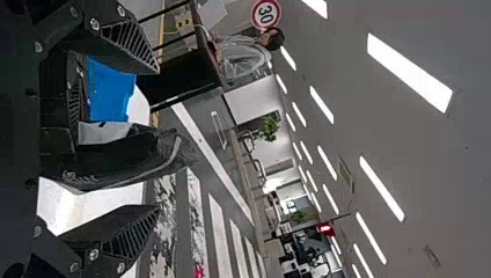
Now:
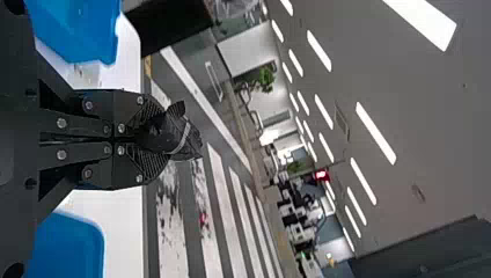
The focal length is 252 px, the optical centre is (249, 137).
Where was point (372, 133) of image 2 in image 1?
[377, 188]
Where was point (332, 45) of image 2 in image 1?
[334, 100]
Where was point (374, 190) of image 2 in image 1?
[382, 248]
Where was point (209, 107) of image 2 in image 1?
[212, 155]
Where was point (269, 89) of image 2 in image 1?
[272, 138]
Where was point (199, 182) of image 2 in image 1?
[198, 237]
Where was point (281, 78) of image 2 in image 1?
[285, 126]
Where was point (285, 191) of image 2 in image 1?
[288, 245]
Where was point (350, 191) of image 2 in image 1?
[357, 248]
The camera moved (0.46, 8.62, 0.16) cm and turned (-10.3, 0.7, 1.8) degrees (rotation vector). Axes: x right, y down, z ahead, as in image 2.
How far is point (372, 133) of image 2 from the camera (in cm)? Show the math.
Match in image 1: (377, 188)
Lens distortion: small
With the camera's turn undone = (377, 188) rotated by (10.3, -0.7, -1.8) degrees = (372, 138)
Disparity in y = 138 - 133 = 5 px, too small to triangulate
Depth ≈ 452.0 cm
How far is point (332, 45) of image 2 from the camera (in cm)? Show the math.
Match in image 1: (334, 100)
Lens distortion: small
With the camera's turn undone = (334, 100) rotated by (10.3, -0.7, -1.8) degrees = (332, 49)
Disparity in y = 49 - 45 = 4 px, too small to triangulate
Depth ≈ 483.7 cm
